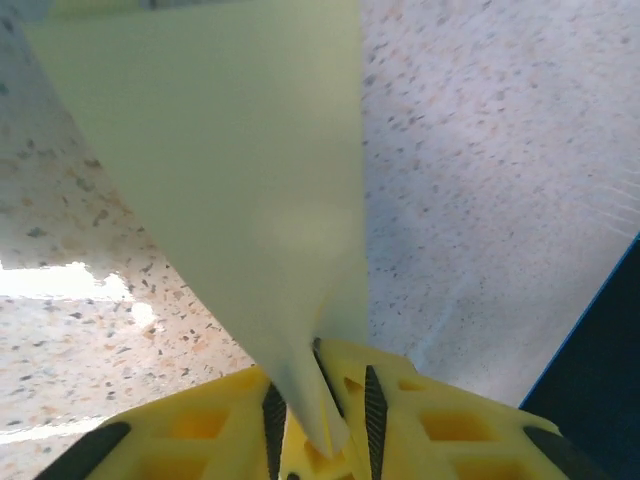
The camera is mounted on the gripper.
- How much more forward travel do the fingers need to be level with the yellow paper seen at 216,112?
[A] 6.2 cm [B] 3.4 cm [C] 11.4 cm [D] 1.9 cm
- [B] 3.4 cm
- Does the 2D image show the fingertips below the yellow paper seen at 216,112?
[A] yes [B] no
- [A] yes
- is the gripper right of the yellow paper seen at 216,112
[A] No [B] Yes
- [B] Yes
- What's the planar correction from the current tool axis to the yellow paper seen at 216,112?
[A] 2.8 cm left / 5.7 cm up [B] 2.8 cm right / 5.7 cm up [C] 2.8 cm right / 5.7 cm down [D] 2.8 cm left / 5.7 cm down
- [A] 2.8 cm left / 5.7 cm up
